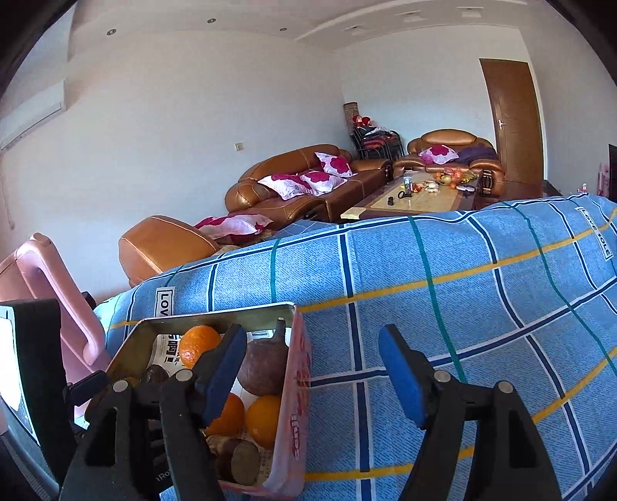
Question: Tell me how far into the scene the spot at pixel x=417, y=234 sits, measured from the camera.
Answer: 8.9 in

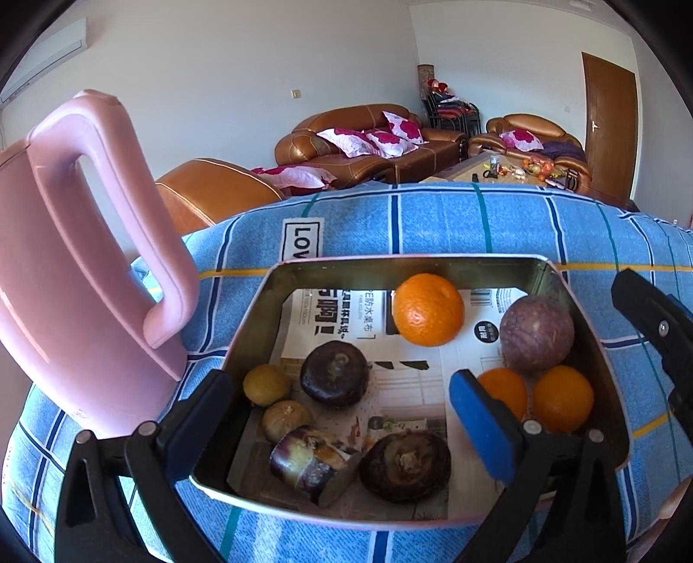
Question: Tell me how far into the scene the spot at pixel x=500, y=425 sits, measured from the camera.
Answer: 2.5 in

